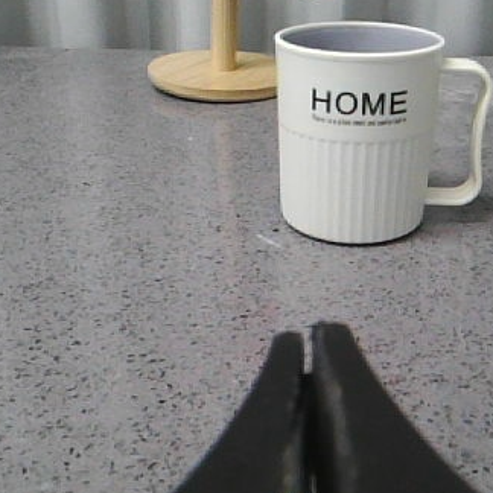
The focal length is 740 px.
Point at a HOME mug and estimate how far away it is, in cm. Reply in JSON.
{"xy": [358, 131], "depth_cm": 33.3}
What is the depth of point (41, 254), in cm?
34.6
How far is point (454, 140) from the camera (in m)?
0.511
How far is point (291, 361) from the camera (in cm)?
10.1
